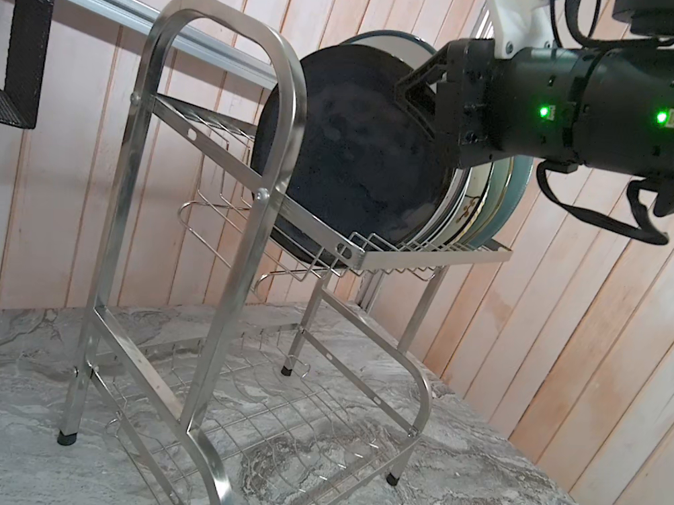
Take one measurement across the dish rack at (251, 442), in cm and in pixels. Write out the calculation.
Physical size ≈ 39.8 cm
Edge pixels: (94, 276), (419, 436)
Size in the image = √((419 - 94)² + (436 - 276)²) = 362 px
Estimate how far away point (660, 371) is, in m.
0.767
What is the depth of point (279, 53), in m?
0.269
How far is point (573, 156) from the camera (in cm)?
24.8
